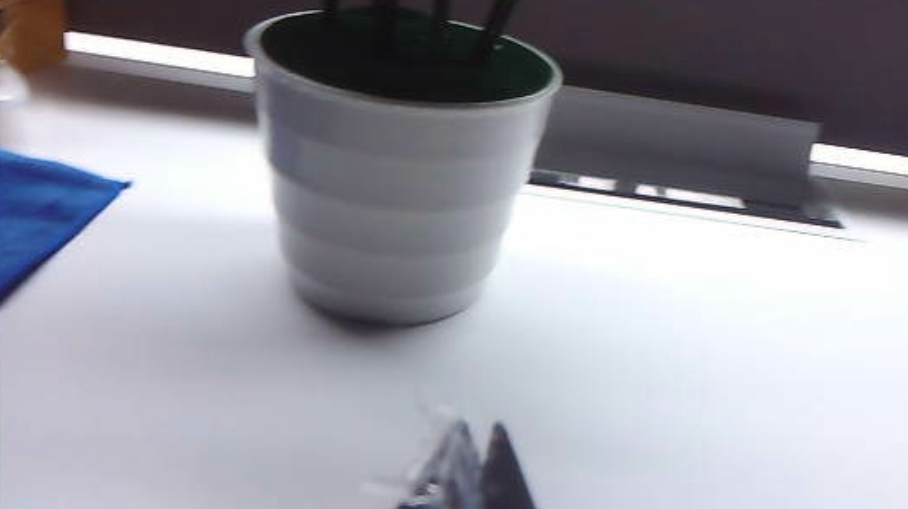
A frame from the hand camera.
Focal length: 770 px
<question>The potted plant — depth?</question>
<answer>Roughly 13.5 inches</answer>
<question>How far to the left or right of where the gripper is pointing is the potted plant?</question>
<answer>Left by 2.3 inches</answer>
